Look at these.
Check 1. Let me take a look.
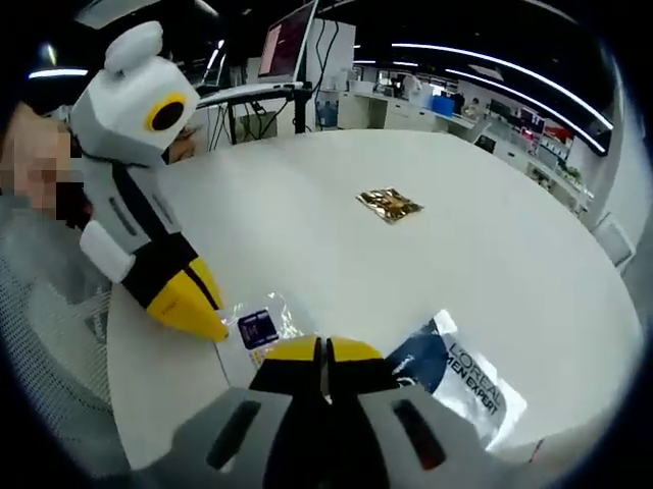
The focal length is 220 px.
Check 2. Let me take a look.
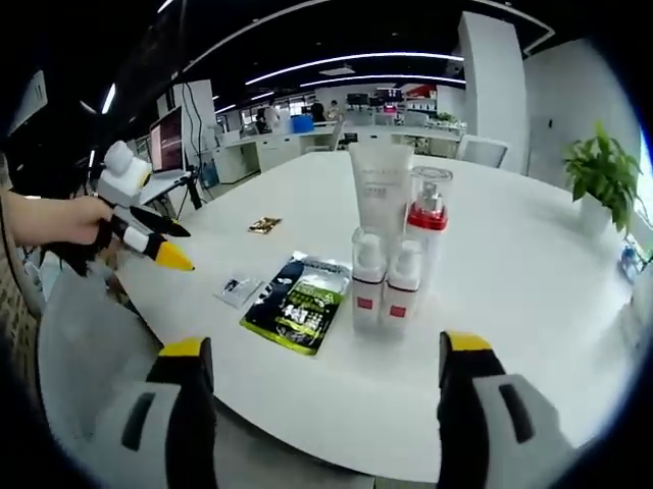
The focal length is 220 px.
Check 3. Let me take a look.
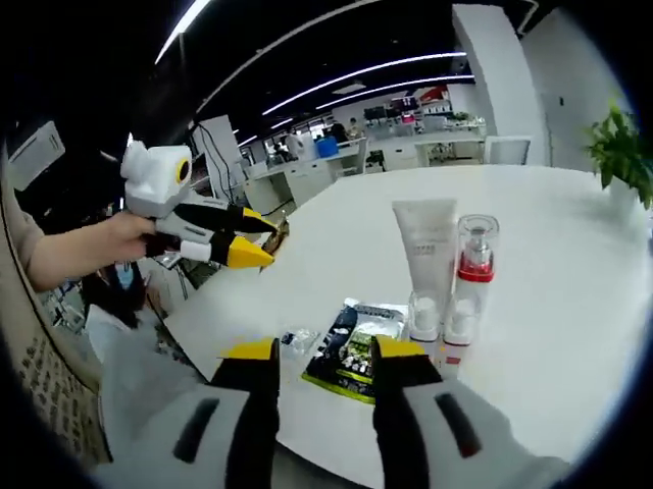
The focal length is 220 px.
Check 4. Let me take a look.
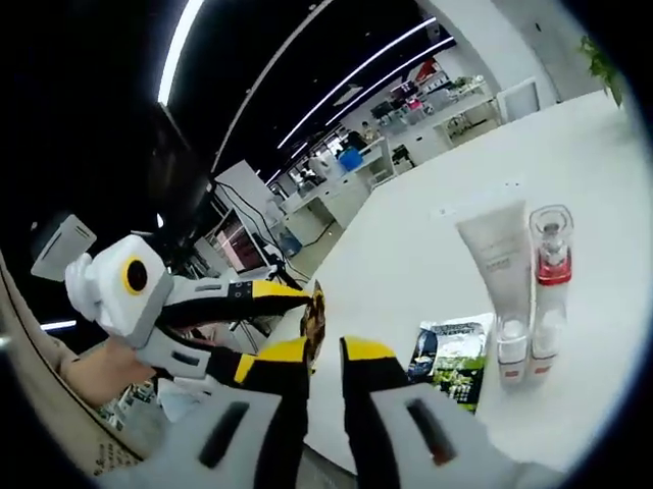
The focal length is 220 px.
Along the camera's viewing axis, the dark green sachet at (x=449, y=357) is 22.0 cm out.
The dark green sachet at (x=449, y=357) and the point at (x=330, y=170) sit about 302.5 cm from each other.
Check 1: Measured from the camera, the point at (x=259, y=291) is 14.9 cm away.
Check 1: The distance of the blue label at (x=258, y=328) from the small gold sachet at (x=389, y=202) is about 20.3 cm.
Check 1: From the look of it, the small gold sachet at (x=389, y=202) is 25.1 cm from the camera.
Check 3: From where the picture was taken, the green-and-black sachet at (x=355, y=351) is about 26.4 cm away.
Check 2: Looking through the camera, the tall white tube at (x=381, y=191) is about 19.4 cm away.
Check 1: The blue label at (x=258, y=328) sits 12.8 cm from the camera.
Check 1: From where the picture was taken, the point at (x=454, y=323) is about 13.1 cm away.
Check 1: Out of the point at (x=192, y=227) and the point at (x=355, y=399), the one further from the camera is the point at (x=192, y=227).
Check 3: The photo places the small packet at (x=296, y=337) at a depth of 32.4 cm.
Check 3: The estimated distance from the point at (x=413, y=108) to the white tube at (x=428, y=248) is 497.2 cm.
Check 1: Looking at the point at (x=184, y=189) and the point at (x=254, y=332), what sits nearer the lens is the point at (x=254, y=332).
